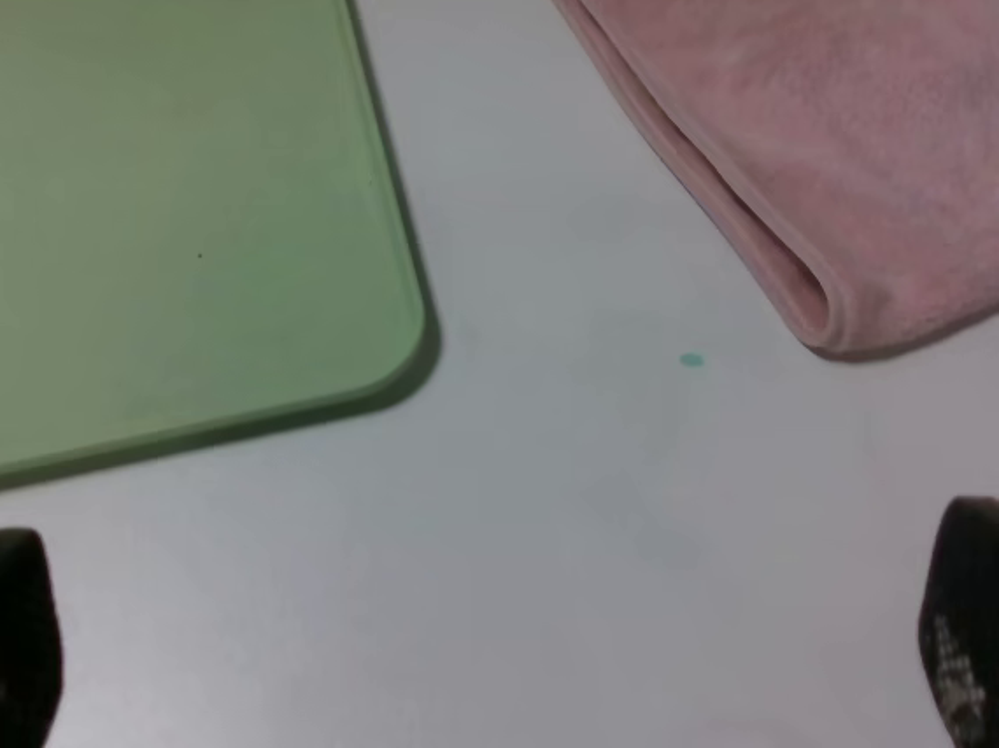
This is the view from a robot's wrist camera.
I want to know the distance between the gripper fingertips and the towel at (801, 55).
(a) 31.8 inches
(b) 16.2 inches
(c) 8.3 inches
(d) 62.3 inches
(b)

